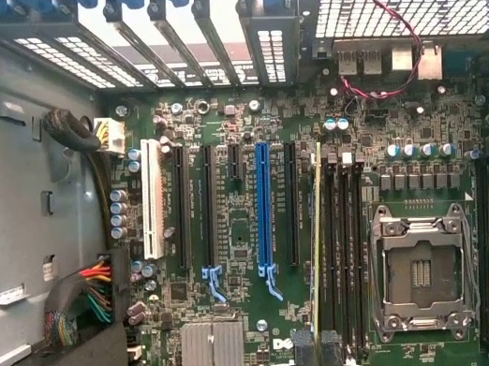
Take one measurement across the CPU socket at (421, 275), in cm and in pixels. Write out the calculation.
Physical span ≈ 8.3 cm
Endpoints: (419, 218), (424, 329)
Apparent span = sqrt((424 - 419)^2 + (329 - 218)^2) = 111 px
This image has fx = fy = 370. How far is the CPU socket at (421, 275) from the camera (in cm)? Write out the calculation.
Distance = focal length * physical span / apparent span = 370 * 8.3 / 111 = 27.7 cm
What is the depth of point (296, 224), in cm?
27.3
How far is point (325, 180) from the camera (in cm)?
27.4
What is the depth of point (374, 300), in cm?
27.5
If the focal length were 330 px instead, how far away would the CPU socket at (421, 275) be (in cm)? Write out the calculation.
Distance = focal length * physical span / apparent span = 330 * 8.3 / 111 = 24.7 cm
